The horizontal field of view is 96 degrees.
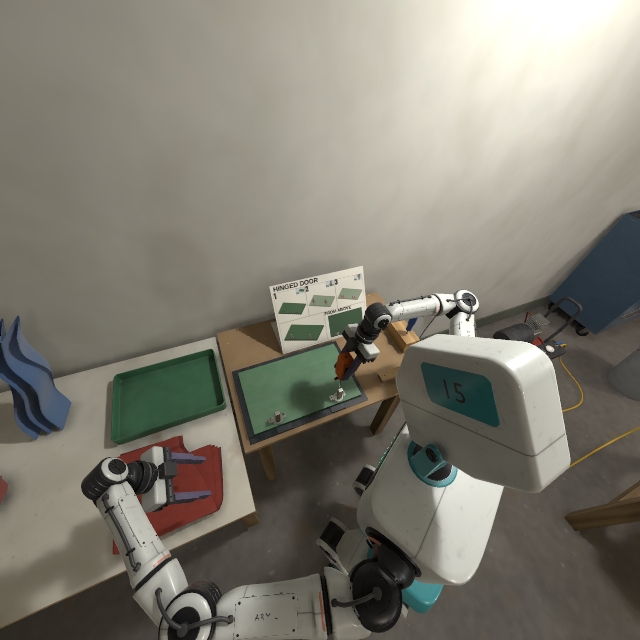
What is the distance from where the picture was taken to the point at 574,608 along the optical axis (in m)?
1.373

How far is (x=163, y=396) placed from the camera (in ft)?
3.614

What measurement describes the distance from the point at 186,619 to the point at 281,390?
0.685 metres

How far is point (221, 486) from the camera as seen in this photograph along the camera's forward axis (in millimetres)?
904

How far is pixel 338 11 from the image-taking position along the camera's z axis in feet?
2.296

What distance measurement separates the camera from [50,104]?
0.625 meters

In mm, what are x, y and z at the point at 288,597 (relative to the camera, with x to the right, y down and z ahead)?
(-53, 469, 487)

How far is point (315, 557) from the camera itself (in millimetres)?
1437

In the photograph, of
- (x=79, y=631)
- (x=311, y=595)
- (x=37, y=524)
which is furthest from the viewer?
(x=79, y=631)

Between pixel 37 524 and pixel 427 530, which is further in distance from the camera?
pixel 37 524

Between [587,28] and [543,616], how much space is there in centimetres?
240.8

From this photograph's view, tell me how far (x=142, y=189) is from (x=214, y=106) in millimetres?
298

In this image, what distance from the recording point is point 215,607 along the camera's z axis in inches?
18.97

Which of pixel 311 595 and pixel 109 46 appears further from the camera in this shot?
pixel 109 46

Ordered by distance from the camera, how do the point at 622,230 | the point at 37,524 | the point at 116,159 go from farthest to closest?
the point at 622,230 > the point at 37,524 > the point at 116,159

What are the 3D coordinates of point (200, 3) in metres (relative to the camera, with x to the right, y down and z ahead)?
(-0.251, -0.665, 0.606)

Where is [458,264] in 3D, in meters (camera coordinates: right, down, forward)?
(0.821, -0.329, 1.708)

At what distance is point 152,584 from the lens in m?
0.484

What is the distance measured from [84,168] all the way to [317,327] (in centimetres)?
89.4

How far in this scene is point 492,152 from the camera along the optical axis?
120.1cm

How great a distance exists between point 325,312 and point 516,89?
3.516 feet

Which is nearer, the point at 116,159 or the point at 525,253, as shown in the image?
the point at 116,159

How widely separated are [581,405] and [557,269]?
1057 millimetres
